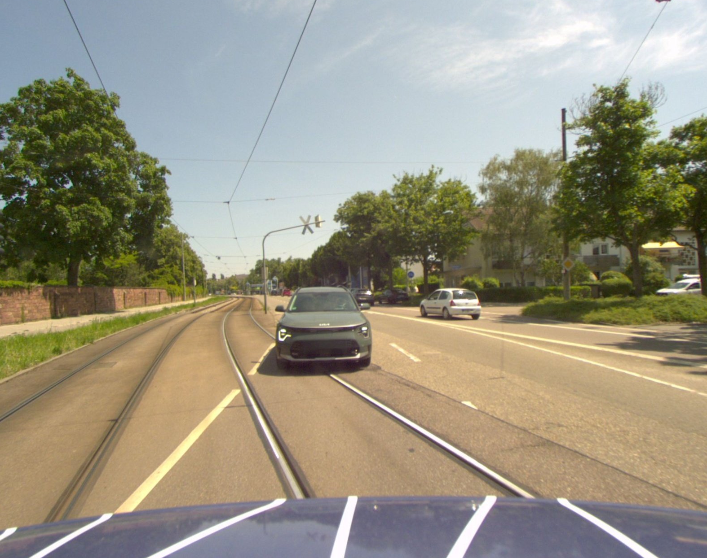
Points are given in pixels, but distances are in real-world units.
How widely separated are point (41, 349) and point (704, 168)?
91.3 ft

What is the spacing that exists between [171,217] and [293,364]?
31255mm

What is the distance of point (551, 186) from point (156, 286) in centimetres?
4822

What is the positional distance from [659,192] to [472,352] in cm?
1391

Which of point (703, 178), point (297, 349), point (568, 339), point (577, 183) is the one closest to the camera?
point (297, 349)

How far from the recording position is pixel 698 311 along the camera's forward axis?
14904 mm

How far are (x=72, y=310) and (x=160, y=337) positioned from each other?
16.0 metres

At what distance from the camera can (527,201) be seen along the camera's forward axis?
33.1 metres

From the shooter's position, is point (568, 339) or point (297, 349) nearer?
point (297, 349)

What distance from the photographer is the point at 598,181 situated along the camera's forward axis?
1731 cm

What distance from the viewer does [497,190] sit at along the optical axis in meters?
35.3

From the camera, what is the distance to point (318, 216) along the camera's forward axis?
26866 millimetres

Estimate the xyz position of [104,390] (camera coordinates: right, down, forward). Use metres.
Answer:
(-4.37, 1.96, 7.10)

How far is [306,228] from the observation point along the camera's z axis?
1046 inches

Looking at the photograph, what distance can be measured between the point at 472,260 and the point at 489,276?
323 centimetres

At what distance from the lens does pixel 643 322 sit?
48.9 feet

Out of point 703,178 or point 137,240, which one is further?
point 137,240

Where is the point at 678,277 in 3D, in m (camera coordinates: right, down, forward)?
(30.28, -0.06, 38.14)

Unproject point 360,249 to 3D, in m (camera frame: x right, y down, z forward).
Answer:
(0.94, -4.10, 58.07)

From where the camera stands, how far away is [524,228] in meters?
33.5

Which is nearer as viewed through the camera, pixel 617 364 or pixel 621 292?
pixel 617 364

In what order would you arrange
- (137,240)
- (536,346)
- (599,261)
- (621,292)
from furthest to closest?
(599,261), (621,292), (137,240), (536,346)

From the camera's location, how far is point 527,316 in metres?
20.6
